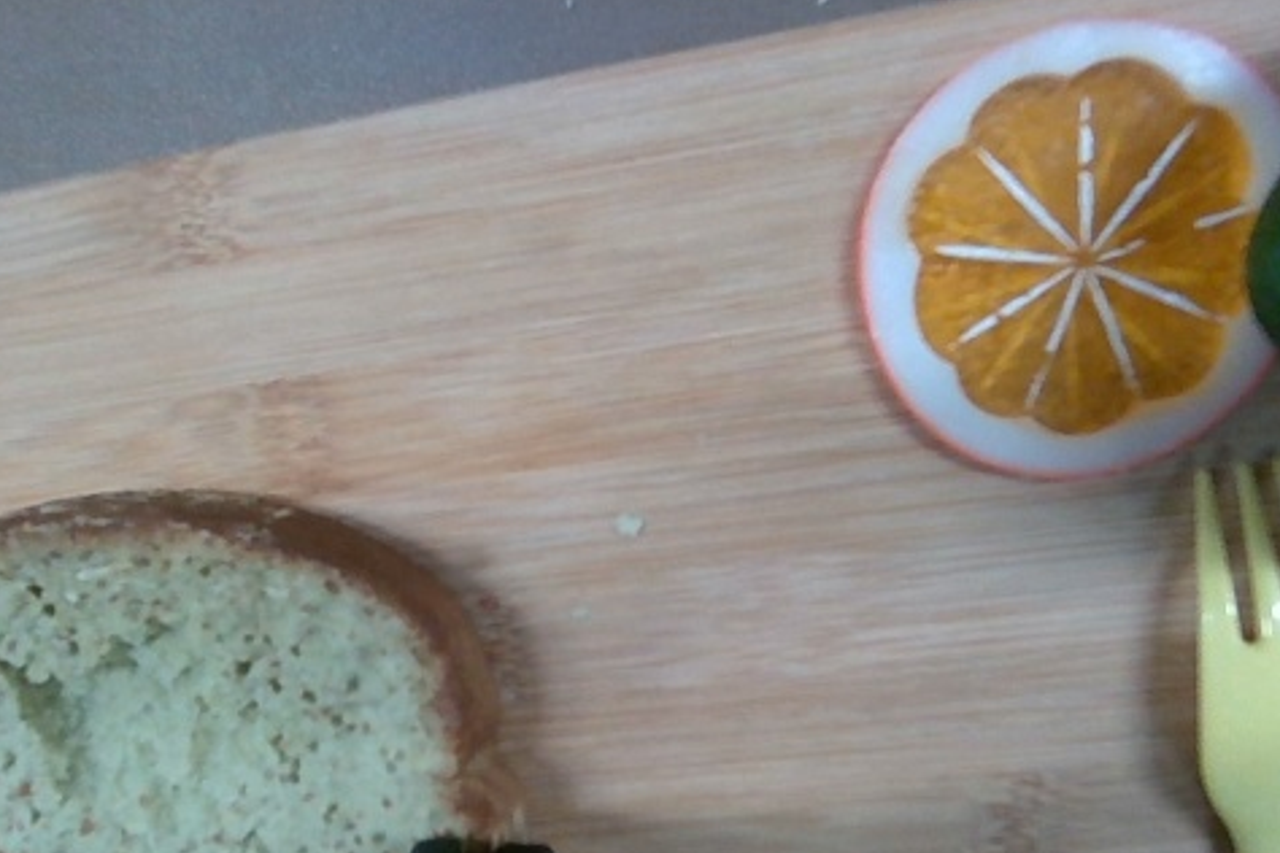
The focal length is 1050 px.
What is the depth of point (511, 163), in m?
0.149
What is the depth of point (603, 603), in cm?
16.1
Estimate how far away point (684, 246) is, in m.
0.148
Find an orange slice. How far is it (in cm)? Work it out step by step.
Pixel: (1062, 214)
Opposite edges: (1051, 475), (1090, 23)
Size in pixels = sqrt((1090 - 1051)**2 + (475 - 23)**2) = 454 px
Physical size ~ 5.8 cm
Depth = focal length * physical size / size in pixels = 1050 * 5.8 / 454 = 13.4 cm
